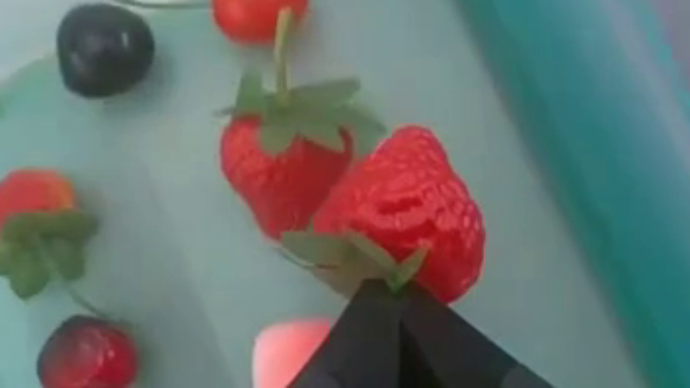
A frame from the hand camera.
<question>What's the length of the vector from the point at [201, 184] to the point at [234, 168], in metres?</question>
<answer>0.03 metres</answer>
<question>What's the length of the vector from the point at [100, 59] to the point at [353, 248], in metres?</question>
<answer>0.10 metres</answer>
<question>What's the length of the vector from the point at [406, 349] to the point at [519, 252], in metres?</question>
<answer>0.09 metres</answer>
<question>From where the camera stands, is the point at [201, 184] or the point at [234, 168] closer?</question>
<answer>the point at [234, 168]</answer>
<question>What distance is the point at [353, 248] from the camera at, in metres?</question>
<answer>0.11 metres</answer>
<question>Need the closer of the point at [519, 252] and the point at [648, 133] to the camera.</question>
<answer>the point at [648, 133]</answer>
<question>Check which of the point at [100, 59] and the point at [406, 349] is farther from the camera.</question>
<answer>the point at [100, 59]</answer>
